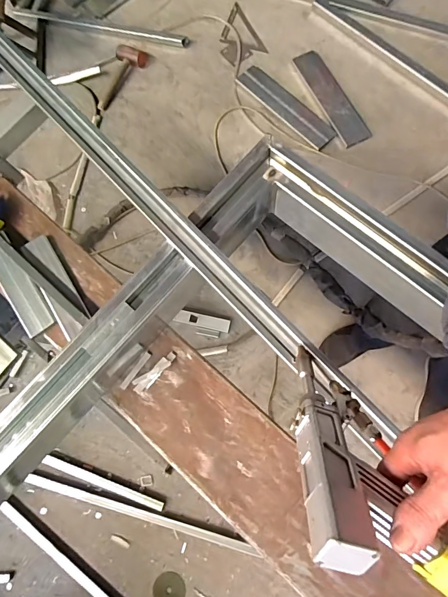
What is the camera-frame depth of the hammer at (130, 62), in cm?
154.8
